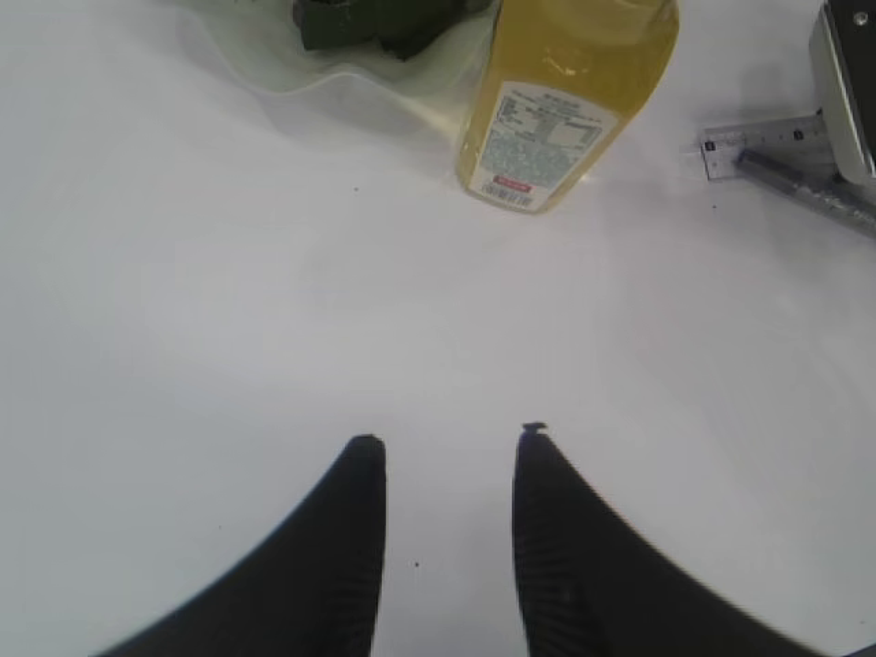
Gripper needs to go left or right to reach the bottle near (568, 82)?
right
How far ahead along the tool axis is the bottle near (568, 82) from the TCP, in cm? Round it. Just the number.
13
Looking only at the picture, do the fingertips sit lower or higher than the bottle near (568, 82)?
lower
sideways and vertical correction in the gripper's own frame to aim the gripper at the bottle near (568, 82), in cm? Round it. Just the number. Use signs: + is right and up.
[4, 6]
